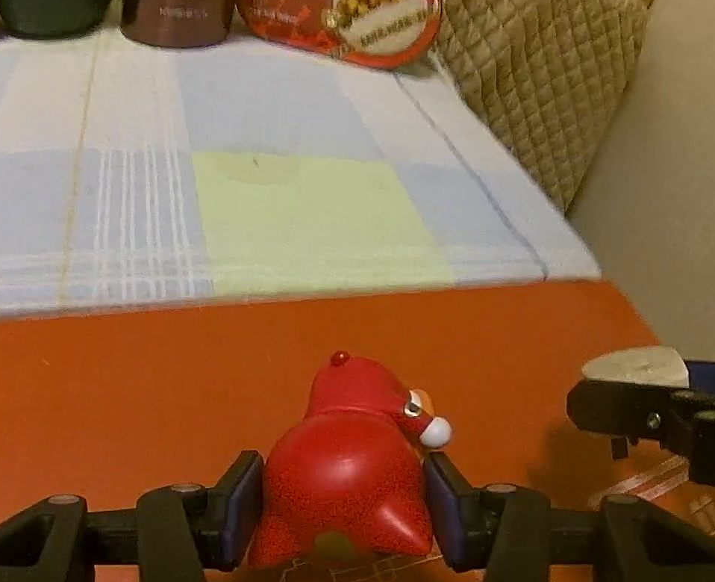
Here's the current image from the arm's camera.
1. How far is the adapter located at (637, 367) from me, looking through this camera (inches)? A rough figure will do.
about 8 in
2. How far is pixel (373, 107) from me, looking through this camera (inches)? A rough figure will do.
about 19 in
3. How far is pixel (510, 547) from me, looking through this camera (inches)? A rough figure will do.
about 3 in
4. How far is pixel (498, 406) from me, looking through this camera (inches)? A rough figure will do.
about 11 in
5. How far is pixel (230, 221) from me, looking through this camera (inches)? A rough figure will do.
about 12 in
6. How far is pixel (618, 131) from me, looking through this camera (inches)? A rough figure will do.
about 35 in
